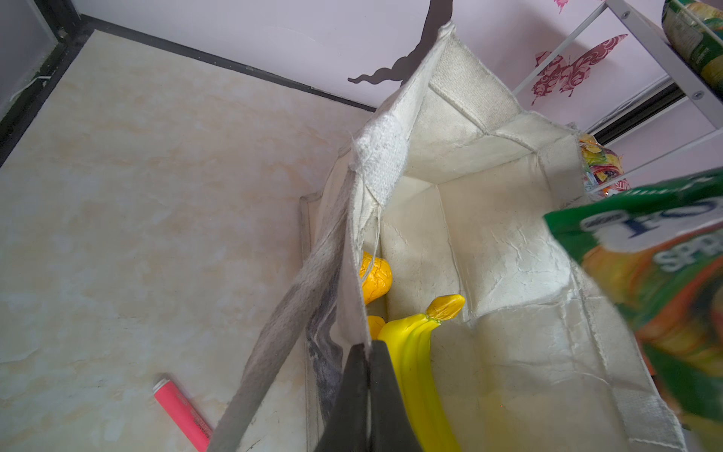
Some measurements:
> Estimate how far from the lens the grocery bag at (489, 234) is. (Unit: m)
0.295 m
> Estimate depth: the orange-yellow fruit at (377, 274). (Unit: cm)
34.1 cm
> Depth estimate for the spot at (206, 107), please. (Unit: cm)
41.2 cm
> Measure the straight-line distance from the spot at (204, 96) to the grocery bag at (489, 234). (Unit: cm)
47.6 cm
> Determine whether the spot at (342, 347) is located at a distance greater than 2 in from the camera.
yes
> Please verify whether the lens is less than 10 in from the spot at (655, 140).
no
